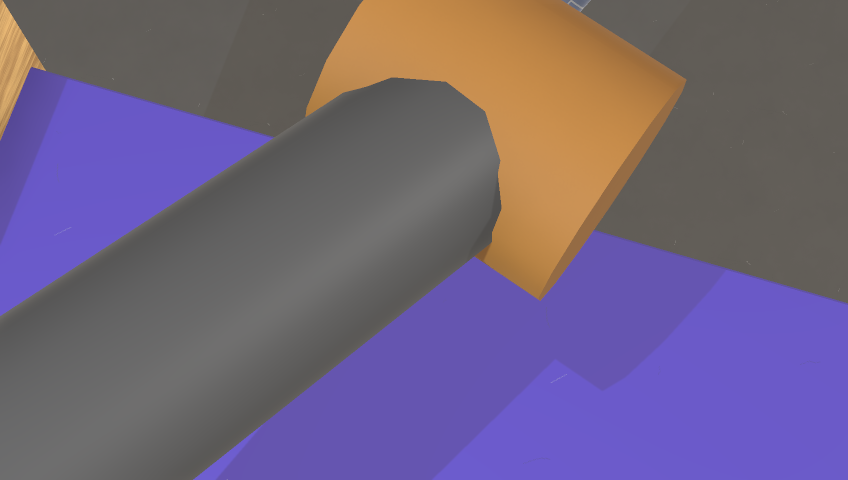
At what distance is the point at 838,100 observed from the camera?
172.4cm

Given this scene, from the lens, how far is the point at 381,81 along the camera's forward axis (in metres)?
0.504

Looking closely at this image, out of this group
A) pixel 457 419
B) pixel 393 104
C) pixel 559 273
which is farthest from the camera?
pixel 457 419

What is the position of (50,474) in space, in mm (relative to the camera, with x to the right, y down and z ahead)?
(-108, 68, 395)

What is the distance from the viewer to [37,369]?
40.4 cm

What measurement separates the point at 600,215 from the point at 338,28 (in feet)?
3.986

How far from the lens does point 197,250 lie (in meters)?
0.438

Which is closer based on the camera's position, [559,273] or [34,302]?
[34,302]

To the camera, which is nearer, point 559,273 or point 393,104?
point 393,104

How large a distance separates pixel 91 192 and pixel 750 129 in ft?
3.124

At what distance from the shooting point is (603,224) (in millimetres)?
1672

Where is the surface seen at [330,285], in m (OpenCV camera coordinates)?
(-0.031, 0.015, 0.452)

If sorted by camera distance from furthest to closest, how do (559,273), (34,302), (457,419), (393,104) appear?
(457,419), (559,273), (393,104), (34,302)

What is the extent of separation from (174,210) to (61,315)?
0.060m

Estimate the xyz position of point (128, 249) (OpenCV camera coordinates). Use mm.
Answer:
(-96, 3, 442)

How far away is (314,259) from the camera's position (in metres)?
0.451

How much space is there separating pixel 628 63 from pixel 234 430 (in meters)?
0.200

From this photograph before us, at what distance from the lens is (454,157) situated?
1.596 ft

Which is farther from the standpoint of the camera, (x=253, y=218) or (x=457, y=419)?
(x=457, y=419)

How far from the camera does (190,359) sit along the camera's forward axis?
0.423m

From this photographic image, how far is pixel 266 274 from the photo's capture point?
44.1 centimetres

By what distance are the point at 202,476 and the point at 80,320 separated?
0.579 metres

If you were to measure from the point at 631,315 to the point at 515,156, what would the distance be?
0.541 meters
